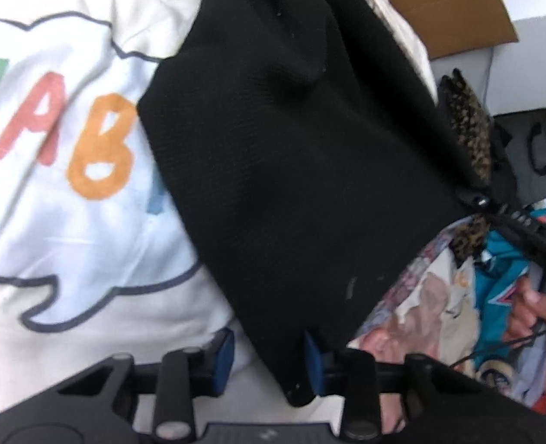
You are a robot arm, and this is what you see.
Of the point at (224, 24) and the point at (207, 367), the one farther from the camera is the point at (224, 24).
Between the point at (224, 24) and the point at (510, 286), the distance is 24.7 in.
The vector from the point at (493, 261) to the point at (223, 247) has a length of 24.0 in.
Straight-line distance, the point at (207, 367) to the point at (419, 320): 12.6 in.
